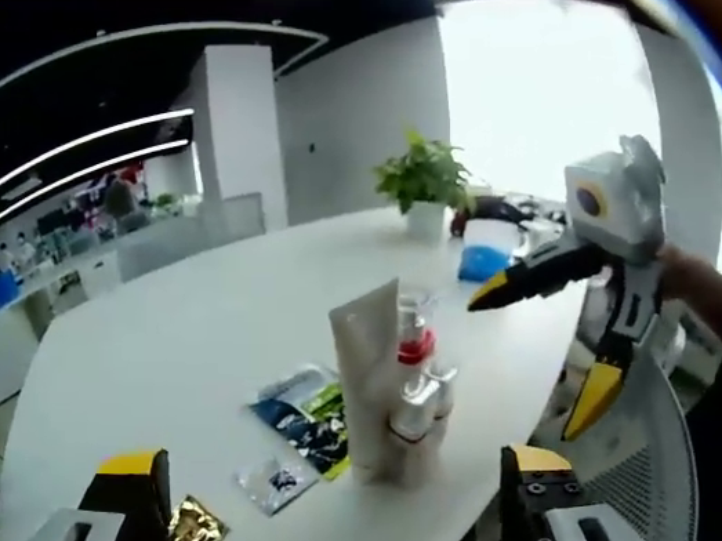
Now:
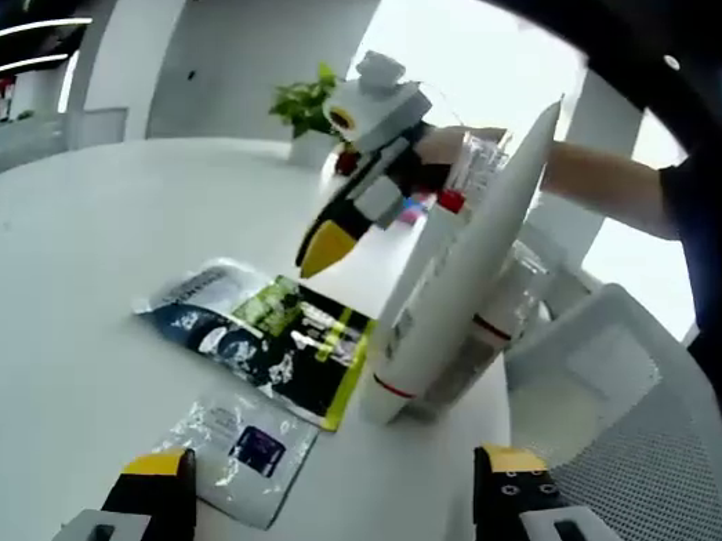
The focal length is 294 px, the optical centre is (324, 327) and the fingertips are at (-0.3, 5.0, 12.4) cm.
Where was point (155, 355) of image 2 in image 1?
[252, 432]
